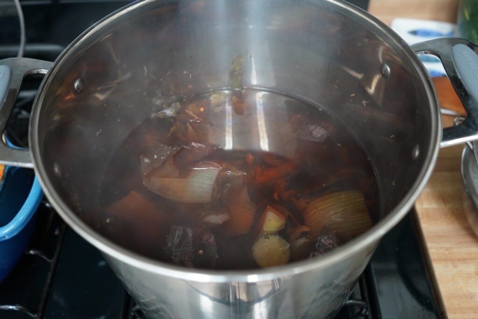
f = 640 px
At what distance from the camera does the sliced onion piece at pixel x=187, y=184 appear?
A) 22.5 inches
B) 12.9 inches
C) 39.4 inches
A)
